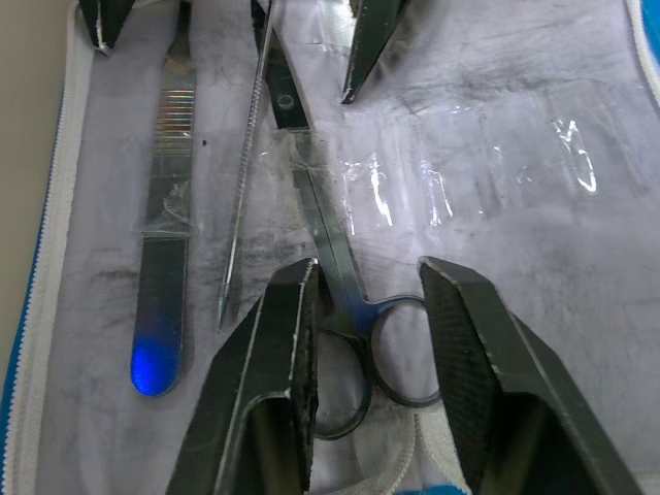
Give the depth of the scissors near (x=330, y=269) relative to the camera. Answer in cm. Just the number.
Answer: 10.4
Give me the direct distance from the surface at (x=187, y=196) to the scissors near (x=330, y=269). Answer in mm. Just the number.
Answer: 44
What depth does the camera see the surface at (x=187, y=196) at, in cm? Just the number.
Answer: 10.9
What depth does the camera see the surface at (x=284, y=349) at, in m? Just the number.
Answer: 0.067
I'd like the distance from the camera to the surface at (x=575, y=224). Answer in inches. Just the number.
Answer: 4.1
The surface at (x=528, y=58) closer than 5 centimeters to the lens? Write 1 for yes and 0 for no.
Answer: 0
